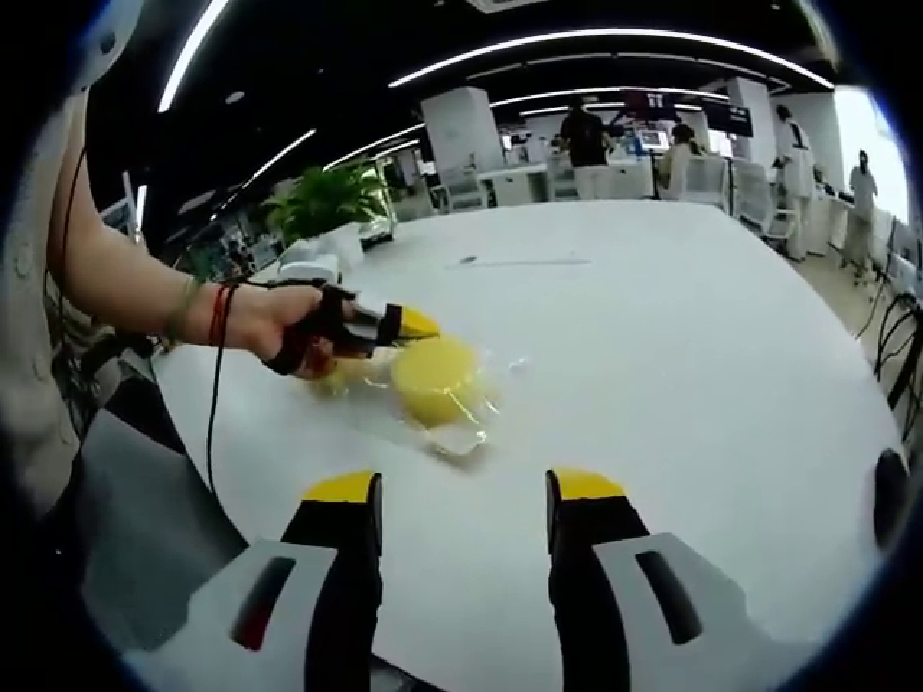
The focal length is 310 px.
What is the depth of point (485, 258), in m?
0.615
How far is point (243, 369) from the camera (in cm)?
47.7
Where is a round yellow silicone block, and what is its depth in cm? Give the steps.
Location: (434, 374)
Endpoints: (395, 389), (476, 373)
Apparent size = sqrt((476 - 395)^2 + (389 - 373)^2) = 83 px
Actual size: about 7.5 cm
Distance = focal length * actual size / apparent size = 310 * 7.5 / 83 = 28.0 cm
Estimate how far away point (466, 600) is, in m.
0.135
